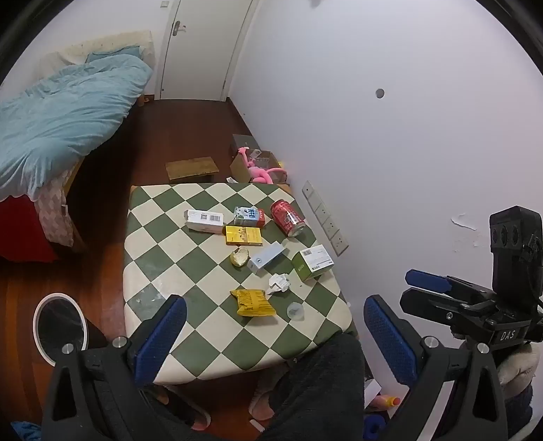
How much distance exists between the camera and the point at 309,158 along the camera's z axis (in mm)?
1117

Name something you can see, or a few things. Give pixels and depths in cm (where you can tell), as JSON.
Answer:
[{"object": "red can", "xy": [287, 218], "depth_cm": 61.5}, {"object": "checkered desk", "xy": [188, 276], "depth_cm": 46.2}, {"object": "green box", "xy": [313, 262], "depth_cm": 53.2}, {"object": "yellow box", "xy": [244, 236], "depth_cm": 57.6}, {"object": "trash bin", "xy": [60, 327]}, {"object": "pale blue box", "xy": [265, 258], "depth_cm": 52.5}]

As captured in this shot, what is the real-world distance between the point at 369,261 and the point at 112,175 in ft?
5.027

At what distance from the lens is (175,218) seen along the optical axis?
55.8 centimetres

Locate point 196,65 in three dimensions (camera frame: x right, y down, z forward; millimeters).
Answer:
(-861, -1807, 1906)

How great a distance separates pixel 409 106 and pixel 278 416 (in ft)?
3.208

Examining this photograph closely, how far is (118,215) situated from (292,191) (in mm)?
1009

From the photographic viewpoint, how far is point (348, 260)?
0.907m

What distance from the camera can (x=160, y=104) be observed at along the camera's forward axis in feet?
6.399

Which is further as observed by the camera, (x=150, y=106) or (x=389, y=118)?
(x=150, y=106)

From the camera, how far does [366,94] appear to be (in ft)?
2.401

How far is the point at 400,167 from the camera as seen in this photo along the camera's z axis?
0.654m

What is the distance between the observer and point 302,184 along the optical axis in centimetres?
119.6

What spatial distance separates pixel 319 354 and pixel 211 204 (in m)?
0.510

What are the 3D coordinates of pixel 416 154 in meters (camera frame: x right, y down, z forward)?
(0.489, -0.234, 0.585)

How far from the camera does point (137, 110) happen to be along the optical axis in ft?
5.730

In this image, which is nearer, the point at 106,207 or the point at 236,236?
the point at 236,236

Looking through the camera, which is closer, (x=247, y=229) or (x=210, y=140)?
(x=247, y=229)
